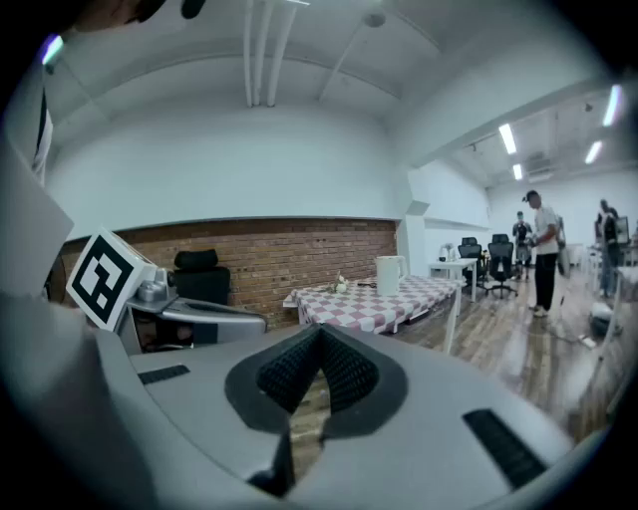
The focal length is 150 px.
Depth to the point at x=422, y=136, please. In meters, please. 1.365 meters
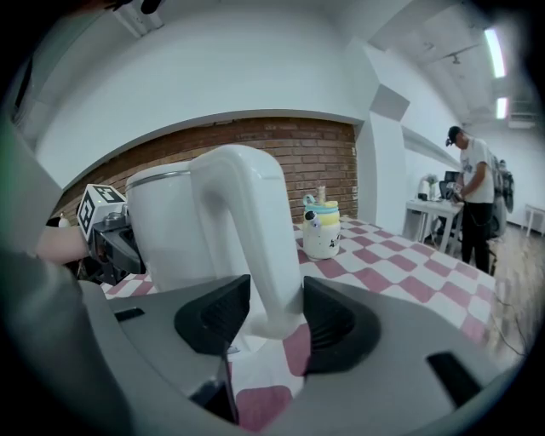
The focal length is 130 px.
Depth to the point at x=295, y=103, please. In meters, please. 0.612 meters
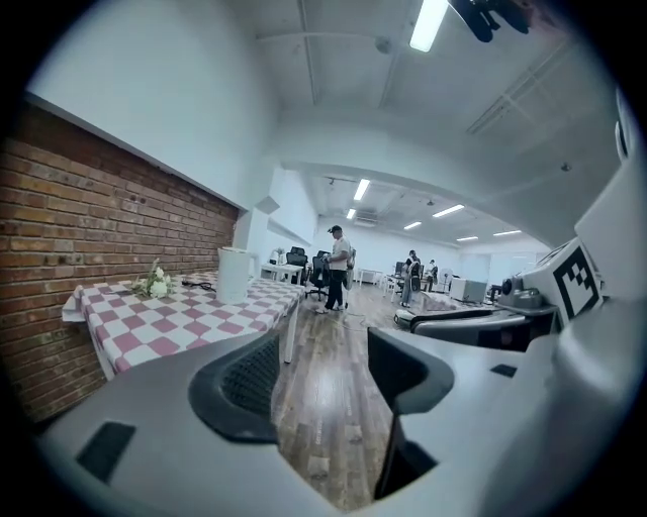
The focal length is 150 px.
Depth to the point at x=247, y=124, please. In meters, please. 1.144 meters
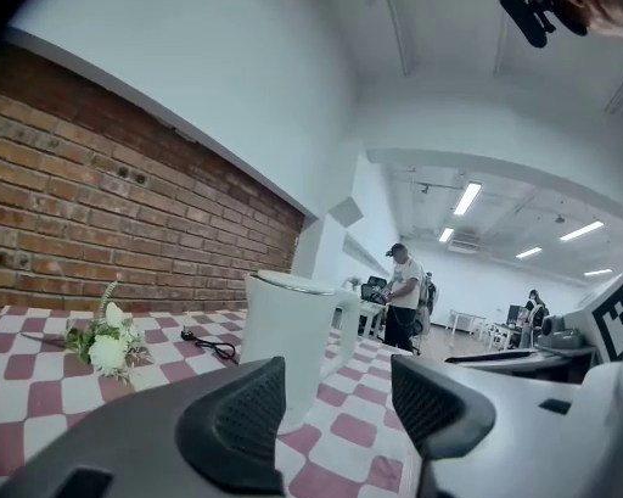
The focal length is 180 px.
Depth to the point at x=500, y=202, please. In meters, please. 2.509 meters
